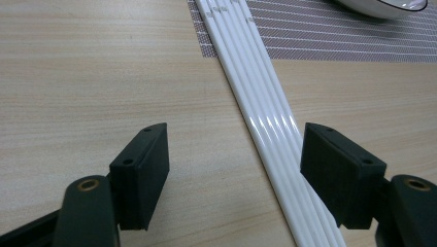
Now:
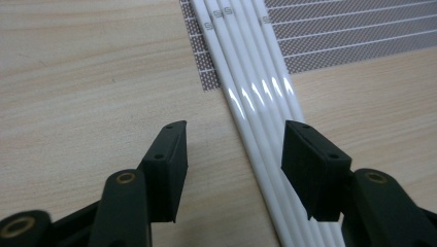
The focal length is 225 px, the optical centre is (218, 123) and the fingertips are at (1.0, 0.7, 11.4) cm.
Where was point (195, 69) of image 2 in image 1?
[196, 42]
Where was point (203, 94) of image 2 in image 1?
[202, 59]
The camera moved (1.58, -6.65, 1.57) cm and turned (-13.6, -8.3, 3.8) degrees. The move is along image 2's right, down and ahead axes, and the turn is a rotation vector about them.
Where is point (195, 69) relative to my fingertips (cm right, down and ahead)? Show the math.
In image 1: (196, 42)
Lens distortion: small
Corrected for the turn = (196, 42) rotated by (13.6, 8.3, -3.8) degrees = (220, -24)
Parallax in y = -24 - 69 = -93 px
Pixels from centre = -24 - 123 = -147 px
Depth = (focal length * move down - pixels from centre * move ahead) / parallax = (225 * (-6.65) - (-147) * 1.57) / (-93) = (-1496.25 - (-230.79)) / (-93) = -1265.46 / (-93) = 13.6 cm
Right of the camera = (x - centre x) * depth / focal length = (195 - 218) * 13.6 / 225 = -1.4 cm
Down from the camera = (y - centre y) * depth / focal length = (69 - 123) * 13.6 / 225 = -3.3 cm
Offset = (right, down, depth) - fingertips = (-1.4, -3.3, 13.6) - (1.0, 0.7, 11.4) = (-2.4, -4.0, 2.2) cm
Between the fingers? no
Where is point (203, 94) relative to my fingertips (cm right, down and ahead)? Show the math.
In image 1: (202, 59)
Lens distortion: small
Corrected for the turn = (202, 59) rotated by (13.6, 8.3, -3.8) degrees = (228, -4)
Parallax in y = -4 - 94 = -98 px
Pixels from centre = -4 - 123 = -127 px
Depth = (focal length * move down - pixels from centre * move ahead) / parallax = (225 * (-6.65) - (-127) * 1.57) / (-98) = (-1496.25 - (-199.39)) / (-98) = -1296.86 / (-98) = 13.2 cm
Right of the camera = (x - centre x) * depth / focal length = (203 - 218) * 13.2 / 225 = -0.9 cm
Down from the camera = (y - centre y) * depth / focal length = (94 - 123) * 13.2 / 225 = -1.7 cm
Offset = (right, down, depth) - fingertips = (-0.9, -1.7, 13.2) - (1.0, 0.7, 11.4) = (-1.9, -2.4, 1.8) cm
Between the fingers? no
